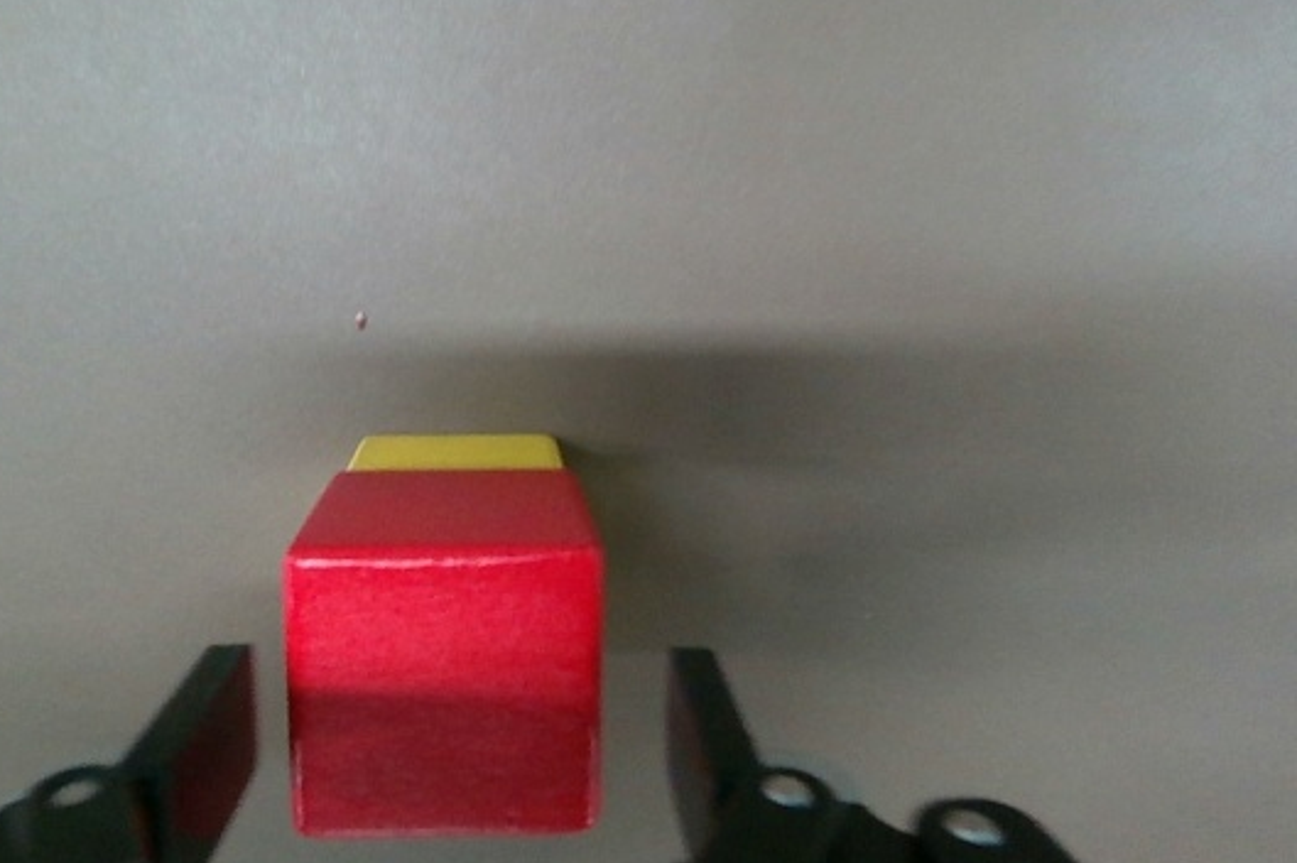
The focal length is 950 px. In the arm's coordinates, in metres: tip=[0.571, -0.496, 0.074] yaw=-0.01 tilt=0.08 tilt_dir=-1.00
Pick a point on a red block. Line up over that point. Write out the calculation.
Red block: at (440, 587)
Spot straight below the gripper: (460, 688)
Gap right in the picture ≈ -0.001 m
Gap up in the picture ≈ 0.029 m
Picture right, in the arm's axes = (cos(yaw), sin(yaw)) = (cos(-0.01), sin(-0.01)) = (1.000, -0.010)
Picture up, in the arm's axes = (-sin(yaw), cos(yaw)) = (0.010, 1.000)
Move = gap right × picture right + gap up × picture up = -0.001 × (1.000, -0.010) + 0.029 × (0.010, 1.000) = (-0.001, 0.029) m
Target = tip + move = (0.571, -0.496) + (-0.001, 0.029) = (0.570, -0.467) m
Length of the move = √((-0.001)² + 0.029²) = 0.029 m
Lined up before moving (within 0.02 m)? 0.029 ≥ 0.02, so no
